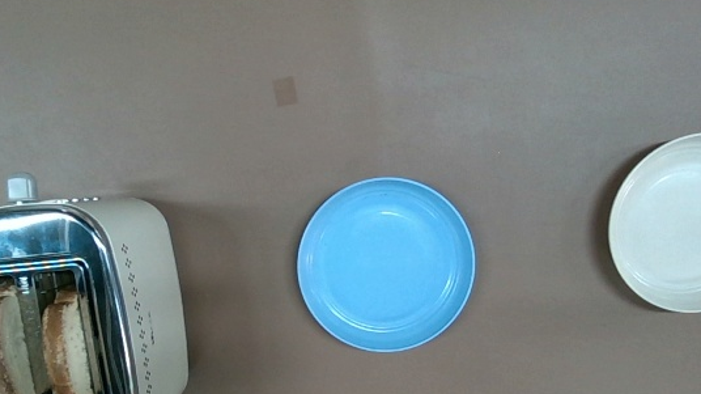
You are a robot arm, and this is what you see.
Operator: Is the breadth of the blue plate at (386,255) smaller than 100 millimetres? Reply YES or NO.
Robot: NO
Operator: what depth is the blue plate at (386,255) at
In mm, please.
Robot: Depth: 584 millimetres.
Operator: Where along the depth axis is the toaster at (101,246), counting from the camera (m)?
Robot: 0.415 metres or so.
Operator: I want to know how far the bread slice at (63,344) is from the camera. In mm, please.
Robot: Roughly 393 millimetres.
